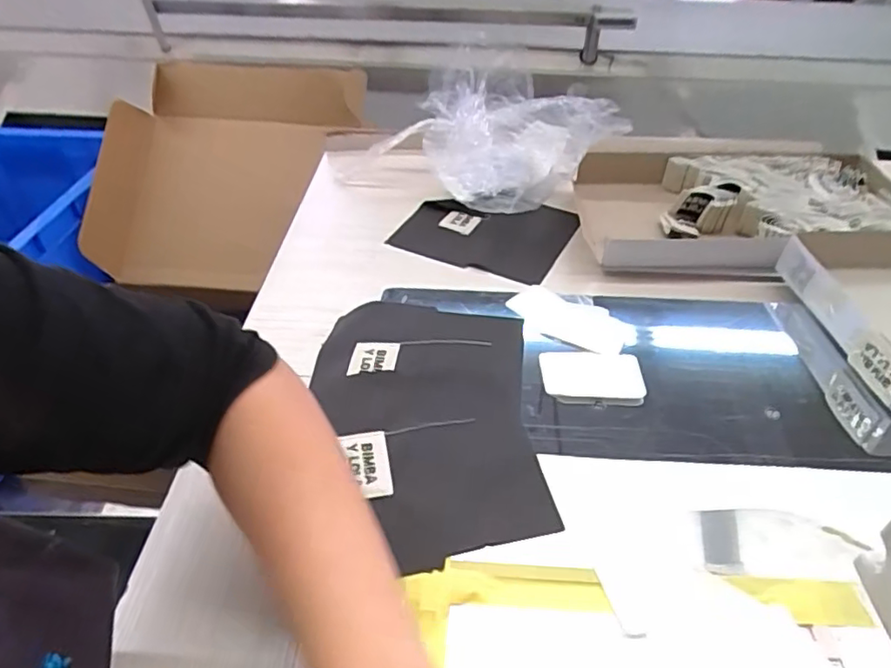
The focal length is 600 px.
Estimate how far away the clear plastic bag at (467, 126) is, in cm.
66.4
